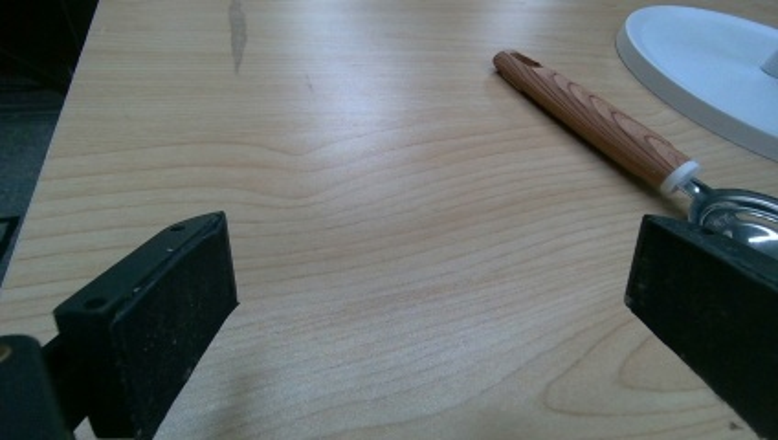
**Question:** Estimate the handle located at (630, 143)'s real width, not how big it looks in the image. (Unit: cm)
**Answer:** ~1.8 centimeters.

**Question:** What depth does the camera see the handle located at (630, 143) at, in cm?
**Answer:** ~18.2 centimeters.

**Question:** How long would the handle located at (630, 143) be if I held it up to a ruler, in cm?
**Answer:** ~12.1 centimeters.

